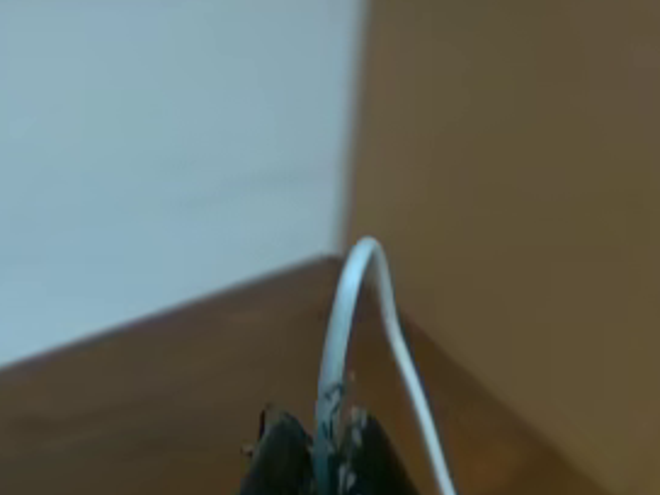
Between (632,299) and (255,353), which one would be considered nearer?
(632,299)

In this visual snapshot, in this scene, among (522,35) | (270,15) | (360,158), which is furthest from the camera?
(360,158)

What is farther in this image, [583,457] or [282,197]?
[282,197]

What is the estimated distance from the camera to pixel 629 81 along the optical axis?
21.33 inches

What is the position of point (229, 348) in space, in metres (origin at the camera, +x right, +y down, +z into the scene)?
(-0.098, 0.097, 0.768)

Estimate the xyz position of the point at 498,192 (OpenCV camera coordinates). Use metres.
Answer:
(0.143, -0.047, 0.675)

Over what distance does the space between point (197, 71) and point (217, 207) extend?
148 millimetres

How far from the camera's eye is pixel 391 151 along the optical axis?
769mm

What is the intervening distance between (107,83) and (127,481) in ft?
1.050

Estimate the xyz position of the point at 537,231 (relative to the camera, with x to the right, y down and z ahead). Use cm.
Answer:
(17.0, -1.3, 65.3)

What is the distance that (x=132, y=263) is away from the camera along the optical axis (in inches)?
29.13

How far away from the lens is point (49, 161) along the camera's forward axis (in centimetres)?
63.1

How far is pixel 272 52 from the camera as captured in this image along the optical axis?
70.5 cm

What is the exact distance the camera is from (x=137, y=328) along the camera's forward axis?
0.776 m

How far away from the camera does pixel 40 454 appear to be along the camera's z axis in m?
0.645

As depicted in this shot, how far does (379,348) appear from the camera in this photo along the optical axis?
2.582 ft

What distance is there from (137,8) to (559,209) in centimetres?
36.8

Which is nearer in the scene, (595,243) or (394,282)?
(595,243)

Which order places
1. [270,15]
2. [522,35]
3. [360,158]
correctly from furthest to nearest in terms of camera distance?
[360,158]
[270,15]
[522,35]

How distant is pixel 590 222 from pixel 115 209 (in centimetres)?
40.1

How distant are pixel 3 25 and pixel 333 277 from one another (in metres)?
0.445

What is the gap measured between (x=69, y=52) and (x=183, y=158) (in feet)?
0.498

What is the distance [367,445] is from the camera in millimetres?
86
